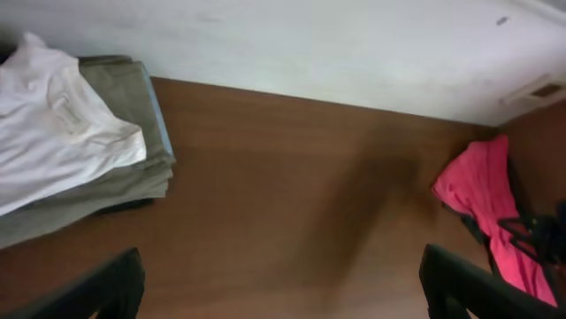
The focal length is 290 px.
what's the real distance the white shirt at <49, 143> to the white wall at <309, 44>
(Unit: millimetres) 452 millimetres
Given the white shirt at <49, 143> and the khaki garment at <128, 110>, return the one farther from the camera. the khaki garment
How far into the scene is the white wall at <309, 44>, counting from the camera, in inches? 21.3 inches
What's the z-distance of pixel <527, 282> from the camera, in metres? 0.779 metres
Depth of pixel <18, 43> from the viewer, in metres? 0.460 metres
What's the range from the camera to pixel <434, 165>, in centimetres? 82.2 centimetres
